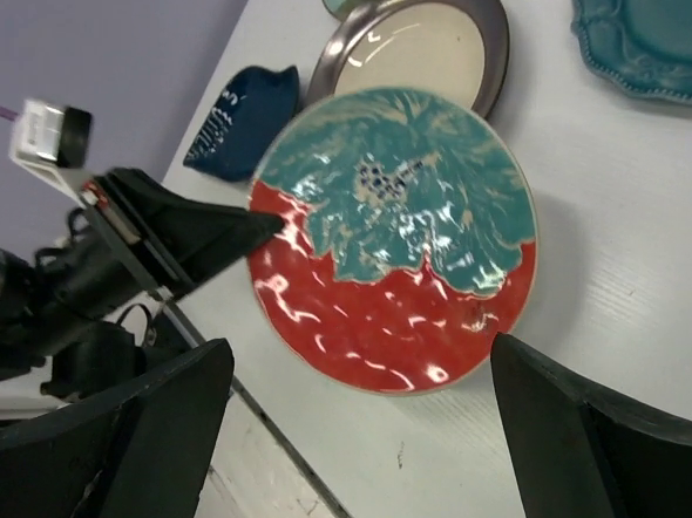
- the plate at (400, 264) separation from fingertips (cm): 17.7
